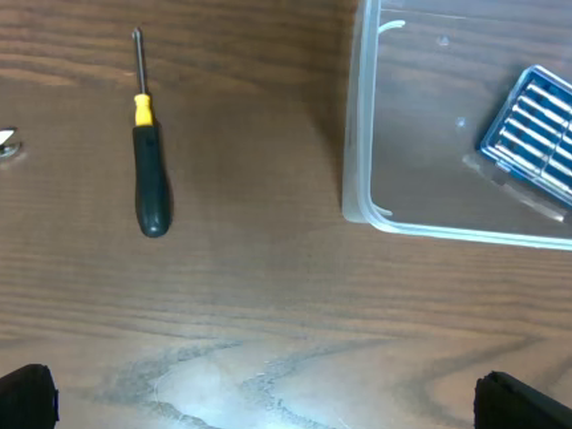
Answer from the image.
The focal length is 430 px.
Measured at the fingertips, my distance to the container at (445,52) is 317 millimeters.
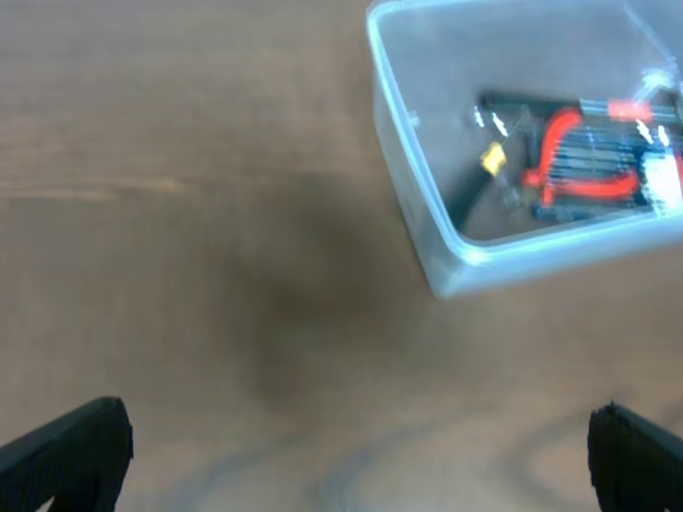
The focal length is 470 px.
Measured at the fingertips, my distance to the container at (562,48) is 438 millimeters.
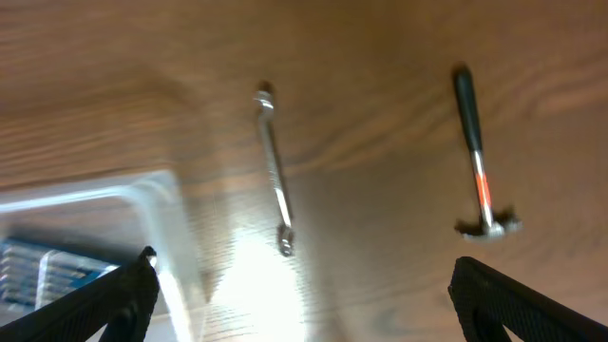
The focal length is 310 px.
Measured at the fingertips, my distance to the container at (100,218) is 284 millimeters.
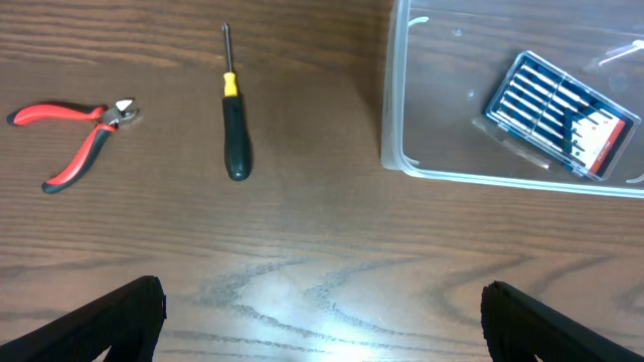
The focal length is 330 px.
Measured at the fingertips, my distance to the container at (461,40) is 319 millimeters.
